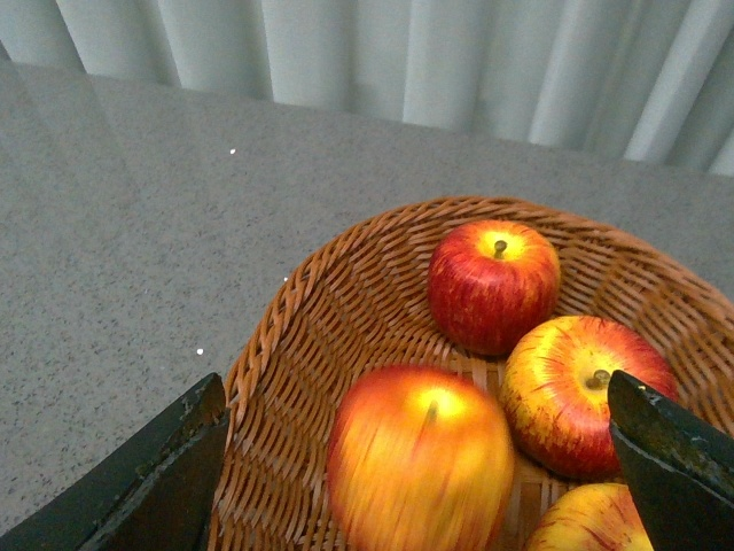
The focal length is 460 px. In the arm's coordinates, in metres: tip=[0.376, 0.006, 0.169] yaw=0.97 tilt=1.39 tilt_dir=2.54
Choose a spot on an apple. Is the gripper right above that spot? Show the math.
Apple: at (421, 456)
Going straight down, the gripper lands at: (390, 501)
Gap right in the picture ≈ 0.011 m
Gap up in the picture ≈ 0.011 m
Picture right, in the arm's axes = (cos(yaw), sin(yaw)) = (cos(0.97), sin(0.97)) = (0.565, 0.825)
Picture up, in the arm's axes = (-sin(yaw), cos(yaw)) = (-0.825, 0.565)
Move = gap right * picture right + gap up * picture up = 0.011 * (0.565, 0.825) + 0.011 * (-0.825, 0.565) = (-0.003, 0.015) m
Goal = tip + move = (0.376, 0.006) + (-0.003, 0.015) = (0.373, 0.021) m
Length of the move = sqrt((-0.003)^2 + 0.015^2) = 0.015 m
Lined up (within 0.02 m)? 0.015 < 0.02, so yes
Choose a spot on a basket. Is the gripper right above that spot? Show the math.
Basket: at (348, 315)
Going straight down, the gripper lands at: (390, 501)
Gap right in the picture ≈ -0.017 m
Gap up in the picture ≈ 0.128 m
Picture right, in the arm's axes = (cos(yaw), sin(yaw)) = (cos(0.97), sin(0.97)) = (0.565, 0.825)
Picture up, in the arm's axes = (-sin(yaw), cos(yaw)) = (-0.825, 0.565)
Move = gap right * picture right + gap up * picture up = -0.017 * (0.565, 0.825) + 0.128 * (-0.825, 0.565) = (-0.115, 0.058) m
Goal = tip + move = (0.376, 0.006) + (-0.115, 0.058) = (0.261, 0.064) m
Length of the move = sqrt((-0.115)^2 + 0.058^2) = 0.129 m
Lined up (within 0.02 m)? 0.129 >= 0.02, so no
